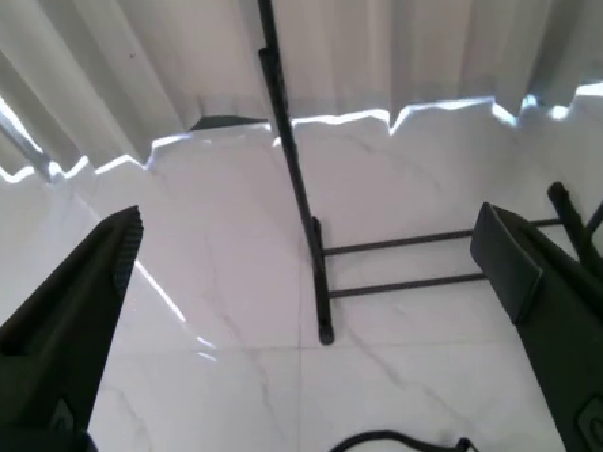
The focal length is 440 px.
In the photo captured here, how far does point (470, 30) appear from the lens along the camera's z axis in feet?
4.83

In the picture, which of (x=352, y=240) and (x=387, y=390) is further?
(x=352, y=240)

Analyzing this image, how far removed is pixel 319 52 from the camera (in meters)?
1.52

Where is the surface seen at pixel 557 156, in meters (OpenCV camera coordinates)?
(0.806, -0.218, 1.449)

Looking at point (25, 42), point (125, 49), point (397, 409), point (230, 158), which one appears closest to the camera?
point (397, 409)

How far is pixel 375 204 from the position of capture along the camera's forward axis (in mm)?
1427

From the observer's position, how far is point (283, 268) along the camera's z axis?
1.33 meters

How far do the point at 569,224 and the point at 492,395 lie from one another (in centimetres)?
54.7

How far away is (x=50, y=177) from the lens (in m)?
1.66

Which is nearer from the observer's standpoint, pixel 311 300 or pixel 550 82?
pixel 311 300

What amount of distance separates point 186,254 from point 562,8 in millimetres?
1362

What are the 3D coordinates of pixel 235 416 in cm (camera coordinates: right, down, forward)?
(-16.5, 47.5, 108.8)

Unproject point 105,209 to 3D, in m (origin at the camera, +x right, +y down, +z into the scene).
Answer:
(-0.699, -0.057, 1.535)

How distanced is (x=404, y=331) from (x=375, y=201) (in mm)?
441

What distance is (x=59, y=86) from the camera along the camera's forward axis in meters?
1.38

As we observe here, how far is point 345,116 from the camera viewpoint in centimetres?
167.8

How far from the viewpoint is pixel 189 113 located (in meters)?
1.70

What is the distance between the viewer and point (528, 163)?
1445 millimetres

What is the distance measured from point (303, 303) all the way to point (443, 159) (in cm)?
68.5

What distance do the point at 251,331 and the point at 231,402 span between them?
0.19 meters

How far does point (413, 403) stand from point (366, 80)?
108.5 cm

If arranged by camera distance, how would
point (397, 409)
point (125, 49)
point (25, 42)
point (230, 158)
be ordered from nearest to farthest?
point (397, 409), point (25, 42), point (125, 49), point (230, 158)
